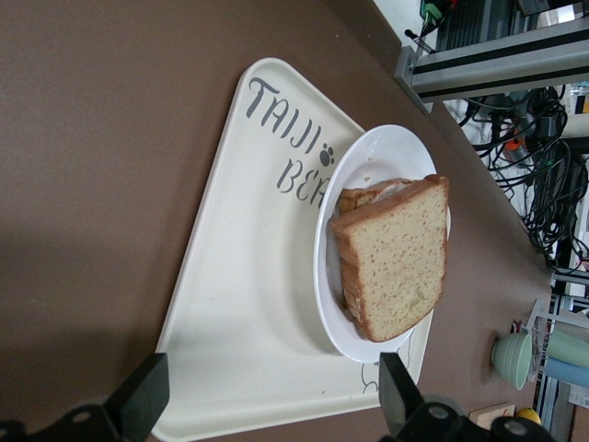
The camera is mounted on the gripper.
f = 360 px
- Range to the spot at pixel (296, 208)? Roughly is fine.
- 292 millimetres
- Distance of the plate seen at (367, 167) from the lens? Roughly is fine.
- 334 millimetres
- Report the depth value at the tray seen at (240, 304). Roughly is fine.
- 258 millimetres
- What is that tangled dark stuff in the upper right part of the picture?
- It's a messy bundle of black cables.
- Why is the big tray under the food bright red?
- It isn't red; it's cream-coloured.
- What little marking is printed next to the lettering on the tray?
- A paw print
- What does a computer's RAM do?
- Temporarily holds data in use
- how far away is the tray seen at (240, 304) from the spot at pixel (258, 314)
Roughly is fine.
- 20 millimetres
